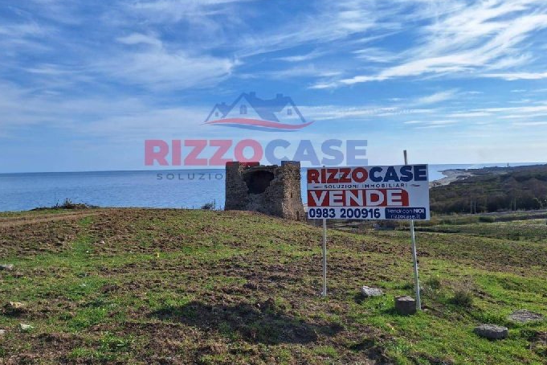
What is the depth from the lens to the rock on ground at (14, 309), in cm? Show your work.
Edge pixels: (4, 308), (26, 308)
Actual size parallel to the image plane ≈ 38.8 cm
Apparent size = 26 − 4 = 22 px
Focal length ≈ 460 px
Distance = focal length × actual size ÷ apparent size = 460 × 38.8 ÷ 22 = 811.3 cm
